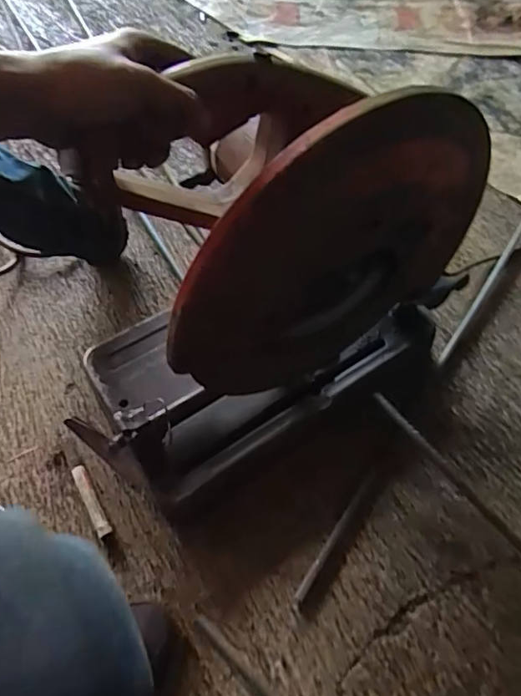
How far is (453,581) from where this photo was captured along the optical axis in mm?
639

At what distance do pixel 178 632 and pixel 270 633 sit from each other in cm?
10.4

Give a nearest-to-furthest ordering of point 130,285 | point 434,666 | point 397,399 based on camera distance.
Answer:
point 434,666
point 397,399
point 130,285

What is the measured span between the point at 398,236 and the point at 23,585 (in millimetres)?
406

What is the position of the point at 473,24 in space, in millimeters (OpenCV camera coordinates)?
(582, -880, 1333)

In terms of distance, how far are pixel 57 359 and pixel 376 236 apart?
1.833 ft

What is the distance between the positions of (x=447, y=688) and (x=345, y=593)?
138 millimetres

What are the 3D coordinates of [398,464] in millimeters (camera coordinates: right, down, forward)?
(186, 155, 698)

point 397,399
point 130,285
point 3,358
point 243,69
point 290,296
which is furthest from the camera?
point 130,285

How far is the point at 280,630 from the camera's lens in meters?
0.608

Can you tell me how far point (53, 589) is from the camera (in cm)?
14.1

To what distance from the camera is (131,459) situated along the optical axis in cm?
63.0

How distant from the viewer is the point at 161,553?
0.652 meters

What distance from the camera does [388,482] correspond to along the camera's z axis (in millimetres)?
693

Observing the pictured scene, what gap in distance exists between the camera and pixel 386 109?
1.146 feet

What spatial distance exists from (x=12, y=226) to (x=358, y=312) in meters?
0.469

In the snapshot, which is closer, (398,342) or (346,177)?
(346,177)

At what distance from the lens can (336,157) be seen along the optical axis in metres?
0.350

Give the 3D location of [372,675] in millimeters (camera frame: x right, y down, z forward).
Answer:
(124, 359, 588)

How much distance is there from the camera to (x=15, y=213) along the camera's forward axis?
65.7 centimetres

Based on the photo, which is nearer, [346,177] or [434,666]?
[346,177]

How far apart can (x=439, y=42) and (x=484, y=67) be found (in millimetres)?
145

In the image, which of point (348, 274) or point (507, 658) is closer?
point (348, 274)
